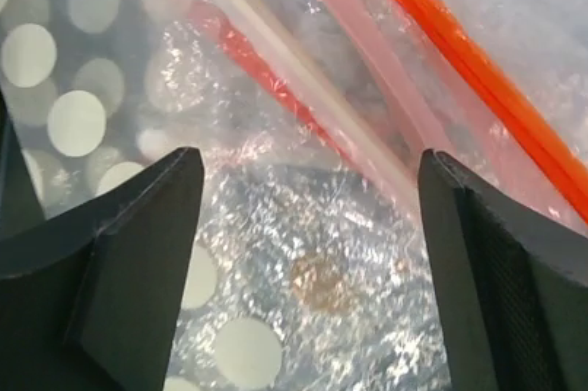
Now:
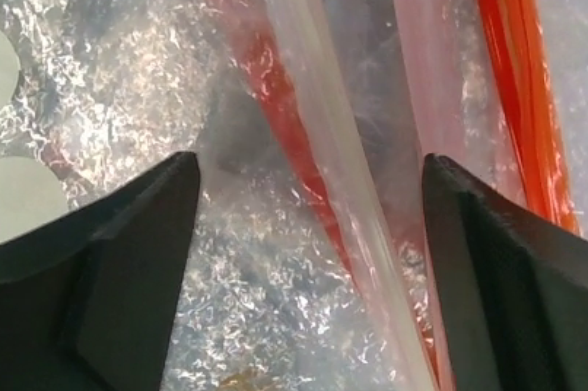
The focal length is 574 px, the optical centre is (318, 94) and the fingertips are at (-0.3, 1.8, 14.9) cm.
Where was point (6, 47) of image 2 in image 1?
[95, 101]
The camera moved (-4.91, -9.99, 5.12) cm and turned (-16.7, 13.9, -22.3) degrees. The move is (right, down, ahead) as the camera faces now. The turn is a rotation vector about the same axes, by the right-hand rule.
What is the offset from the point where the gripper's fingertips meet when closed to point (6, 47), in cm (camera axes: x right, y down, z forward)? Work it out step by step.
Match in image 1: (95, 101)
Lens distortion: small
Without the rotation = (95, 101) rotated by (16.7, -13.9, 22.3) degrees = (-52, -216)
Parallax in y = -216 − 47 = -263 px
Pixels from centre = -216 − 94 = -310 px
Depth = (focal length × move down − pixels from centre × move ahead) / parallax = (574 × (-9.99) − (-310) × 5.12) / (-263) = (-5734.26 − (-1587.2)) / (-263) = -4147.06 / (-263) = 15.8 cm
Right of the camera = (x − centre x) × depth / focal length = (6 − 318) × 15.8 / 574 = -8.6 cm
Down from the camera = (y − centre y) × depth / focal length = (47 − 94) × 15.8 / 574 = -1.3 cm
From the fingertips = (right, down, depth) − fingertips = (-8.6, -1.3, 15.8) − (-0.3, 1.8, 14.9) = (-8.3, -3.1, 0.9) cm
Would the fingertips close on that exact spot? no
